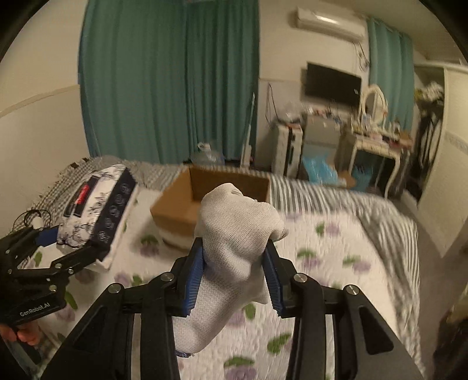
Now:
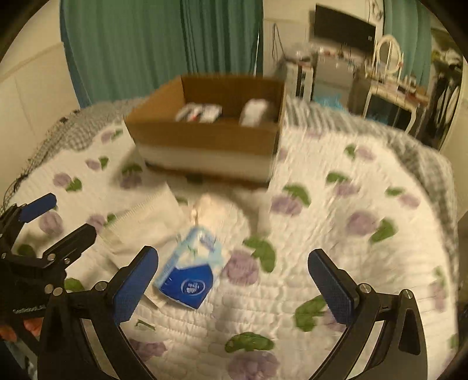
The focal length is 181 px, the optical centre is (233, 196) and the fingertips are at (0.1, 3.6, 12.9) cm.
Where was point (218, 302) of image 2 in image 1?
[219, 337]
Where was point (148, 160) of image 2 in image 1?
[166, 239]
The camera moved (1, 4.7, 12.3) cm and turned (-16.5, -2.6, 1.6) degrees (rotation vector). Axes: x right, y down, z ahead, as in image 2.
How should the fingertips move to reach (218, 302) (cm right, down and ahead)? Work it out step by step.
Match in image 1: (219, 337)
Lens distortion: too large to triangulate
Depth by eye ≈ 16.7 cm
Right of the camera ≈ -1.6 cm
Down from the camera ≈ 11.2 cm
From the fingertips = (right, down, depth) - fingertips = (-1.6, 11.2, 16.7) - (0.1, 3.6, 12.9) = (-1.7, 7.6, 3.8) cm
Would closing now pinch that exact spot? no
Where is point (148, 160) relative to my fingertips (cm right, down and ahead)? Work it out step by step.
Match in image 1: (166, 239)
Lens distortion: too large to triangulate
Depth by eye ≈ 27.1 cm
Right of the camera ≈ -14.0 cm
Down from the camera ≈ -6.0 cm
From the fingertips = (right, down, depth) - fingertips = (-14.0, -6.0, 27.1) - (0.1, 3.6, 12.9) = (-14.1, -9.6, 14.2) cm
Would closing now pinch that exact spot? no
